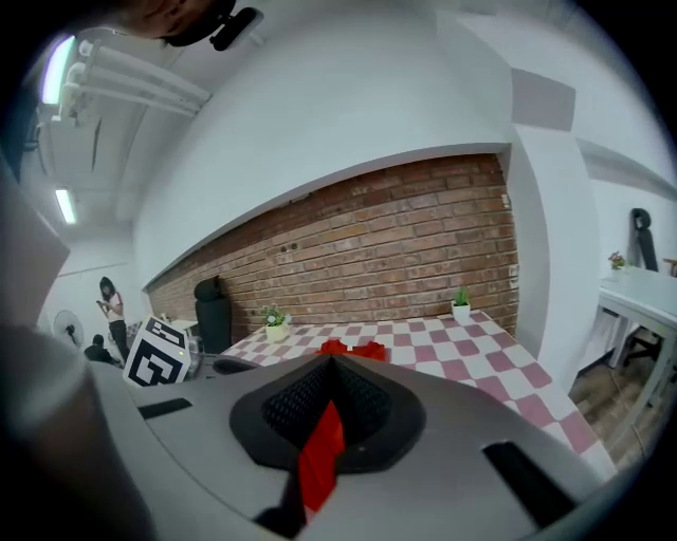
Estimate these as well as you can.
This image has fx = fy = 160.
Distance from camera to the surface at <249, 393>: does it exceed 4.7 inches? Answer yes or no.
no
Can you tell how far the surface at <352, 290> is from the camera? Round it.
30 inches
Ranking the surface at <213, 216> and the surface at <462, 339> by distance from the camera, which comes out farther?
the surface at <213, 216>
what is distance between the surface at <462, 339> and the surface at <355, 324>
Round it.
18 inches
Distance from camera to the surface at <459, 357>: does it exceed 28 inches? Answer yes or no.
no
Does the camera see the surface at <339, 141> from a shorter distance than the surface at <355, 324>? Answer yes or no.
yes
